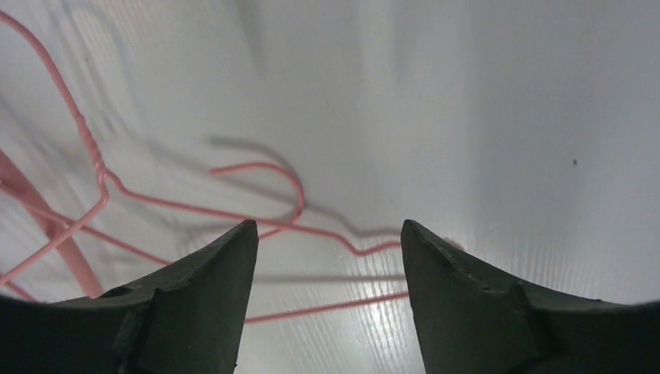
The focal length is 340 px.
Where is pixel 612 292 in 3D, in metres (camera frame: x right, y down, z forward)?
(0.188, 0.071, 0.223)

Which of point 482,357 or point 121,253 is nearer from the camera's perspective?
point 482,357

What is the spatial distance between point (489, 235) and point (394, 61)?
123mm

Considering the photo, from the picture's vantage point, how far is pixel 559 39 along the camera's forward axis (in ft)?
0.508

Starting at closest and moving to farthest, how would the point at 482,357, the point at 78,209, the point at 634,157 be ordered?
the point at 482,357 < the point at 634,157 < the point at 78,209

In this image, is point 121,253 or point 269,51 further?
point 121,253

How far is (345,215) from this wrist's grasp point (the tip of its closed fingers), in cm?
6.3

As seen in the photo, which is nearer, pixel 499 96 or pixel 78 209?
pixel 499 96

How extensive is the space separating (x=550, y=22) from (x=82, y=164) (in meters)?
0.270

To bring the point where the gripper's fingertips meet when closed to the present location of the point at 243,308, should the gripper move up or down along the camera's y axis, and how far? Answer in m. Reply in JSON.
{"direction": "down", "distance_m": 0.028}

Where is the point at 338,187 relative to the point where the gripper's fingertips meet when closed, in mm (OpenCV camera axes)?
(5, -17, 53)

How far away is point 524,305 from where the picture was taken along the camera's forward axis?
58 mm

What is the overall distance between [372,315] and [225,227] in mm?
127

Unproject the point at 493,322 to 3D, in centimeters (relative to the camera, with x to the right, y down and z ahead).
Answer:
(3.1, 2.6, 6.5)

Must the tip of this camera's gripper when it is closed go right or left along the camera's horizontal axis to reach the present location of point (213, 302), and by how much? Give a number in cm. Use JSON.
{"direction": "left", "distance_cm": 3.1}

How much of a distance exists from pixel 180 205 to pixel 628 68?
0.257 m

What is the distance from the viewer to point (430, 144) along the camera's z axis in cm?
18.5

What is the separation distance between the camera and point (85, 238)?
0.239 m

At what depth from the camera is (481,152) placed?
18.4 centimetres

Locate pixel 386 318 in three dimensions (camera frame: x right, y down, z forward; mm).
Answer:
(41, 99, 253)

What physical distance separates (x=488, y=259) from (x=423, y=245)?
0.424 feet

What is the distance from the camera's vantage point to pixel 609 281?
0.219m

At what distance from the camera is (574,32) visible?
153 millimetres

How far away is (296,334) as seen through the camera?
0.889 feet

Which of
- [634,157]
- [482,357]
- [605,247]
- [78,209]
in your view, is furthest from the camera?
[78,209]

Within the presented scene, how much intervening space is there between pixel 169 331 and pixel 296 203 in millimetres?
145

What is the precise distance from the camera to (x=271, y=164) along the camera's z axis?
0.649ft
